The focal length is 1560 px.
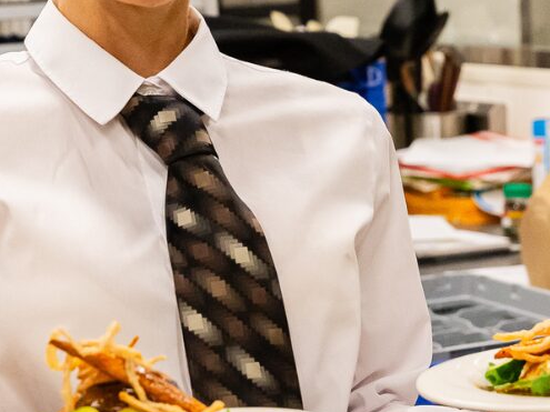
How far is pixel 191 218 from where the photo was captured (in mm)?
1279

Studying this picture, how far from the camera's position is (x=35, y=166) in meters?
1.28

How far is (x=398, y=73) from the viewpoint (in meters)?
4.32

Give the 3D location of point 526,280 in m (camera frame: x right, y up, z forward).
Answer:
(0.44, -0.13, 2.76)

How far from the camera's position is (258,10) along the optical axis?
542cm

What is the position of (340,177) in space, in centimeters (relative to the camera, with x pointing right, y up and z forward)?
(6, 3, 139)

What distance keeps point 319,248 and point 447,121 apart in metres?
2.96

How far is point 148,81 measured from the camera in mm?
1354

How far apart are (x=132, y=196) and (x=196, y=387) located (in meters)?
0.17

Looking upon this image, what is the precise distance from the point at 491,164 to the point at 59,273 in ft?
8.55

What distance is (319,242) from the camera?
1.35 m

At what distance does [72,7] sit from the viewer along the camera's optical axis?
1343 millimetres

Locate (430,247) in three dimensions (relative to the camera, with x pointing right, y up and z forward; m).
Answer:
(0.31, -0.08, 3.11)

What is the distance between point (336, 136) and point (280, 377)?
0.83ft

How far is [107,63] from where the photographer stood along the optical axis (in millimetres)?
1320

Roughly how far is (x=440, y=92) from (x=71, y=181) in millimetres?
3108

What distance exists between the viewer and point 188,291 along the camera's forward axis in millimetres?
1268

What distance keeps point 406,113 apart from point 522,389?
2985 millimetres
